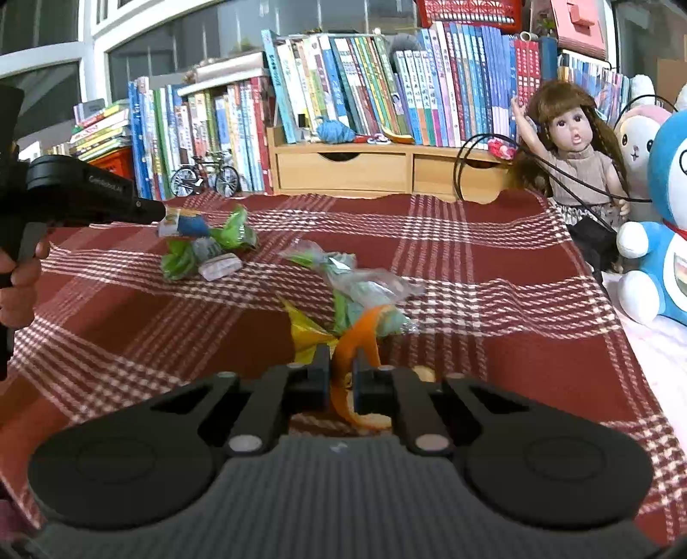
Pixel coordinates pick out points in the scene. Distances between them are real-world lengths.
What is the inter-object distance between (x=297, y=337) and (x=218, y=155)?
0.556 m

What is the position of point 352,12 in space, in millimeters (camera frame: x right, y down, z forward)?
(30, -670, 616)

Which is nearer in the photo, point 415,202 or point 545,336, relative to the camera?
point 545,336

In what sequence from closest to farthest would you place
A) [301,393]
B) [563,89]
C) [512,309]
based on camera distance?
[301,393], [512,309], [563,89]

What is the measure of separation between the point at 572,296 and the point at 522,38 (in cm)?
47.5

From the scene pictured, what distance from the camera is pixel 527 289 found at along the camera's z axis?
270 mm

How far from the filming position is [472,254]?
0.340 metres

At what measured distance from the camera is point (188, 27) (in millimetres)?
679

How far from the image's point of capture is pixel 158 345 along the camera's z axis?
0.234 meters

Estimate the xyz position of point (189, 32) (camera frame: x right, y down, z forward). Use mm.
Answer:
(-465, -742, 692)

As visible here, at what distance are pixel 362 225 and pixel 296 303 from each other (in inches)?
7.14

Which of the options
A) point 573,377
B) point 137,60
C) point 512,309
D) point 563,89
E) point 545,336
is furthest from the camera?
point 137,60

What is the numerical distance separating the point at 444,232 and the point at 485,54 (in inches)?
13.79

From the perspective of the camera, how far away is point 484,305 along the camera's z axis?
0.261 meters

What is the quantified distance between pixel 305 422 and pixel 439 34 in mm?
582

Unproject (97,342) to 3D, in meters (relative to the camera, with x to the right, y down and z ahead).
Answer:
(-0.228, 0.064, 0.232)

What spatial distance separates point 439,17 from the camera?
1.386 feet

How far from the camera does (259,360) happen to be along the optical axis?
22.3 centimetres

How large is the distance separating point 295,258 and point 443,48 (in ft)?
1.435

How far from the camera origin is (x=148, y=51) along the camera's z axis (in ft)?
2.385

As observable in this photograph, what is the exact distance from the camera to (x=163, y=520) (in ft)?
0.105

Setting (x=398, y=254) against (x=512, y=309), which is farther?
(x=398, y=254)

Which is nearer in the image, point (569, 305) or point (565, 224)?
point (569, 305)
